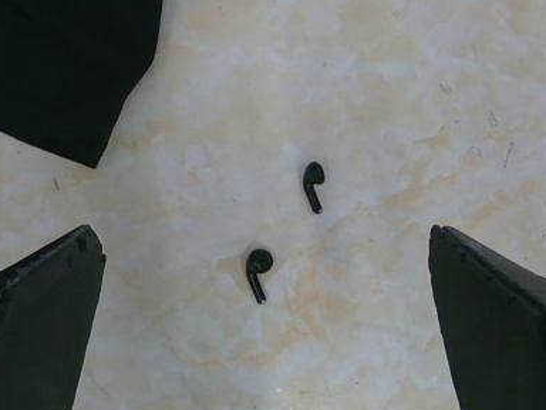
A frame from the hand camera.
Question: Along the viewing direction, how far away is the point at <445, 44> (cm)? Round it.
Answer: 38 cm

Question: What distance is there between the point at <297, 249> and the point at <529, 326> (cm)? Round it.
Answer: 26 cm

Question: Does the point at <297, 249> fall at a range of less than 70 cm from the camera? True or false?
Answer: true

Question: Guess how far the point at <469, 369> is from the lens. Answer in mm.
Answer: 123 mm

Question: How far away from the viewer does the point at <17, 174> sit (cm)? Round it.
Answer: 35 cm

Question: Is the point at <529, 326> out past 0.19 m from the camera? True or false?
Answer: false

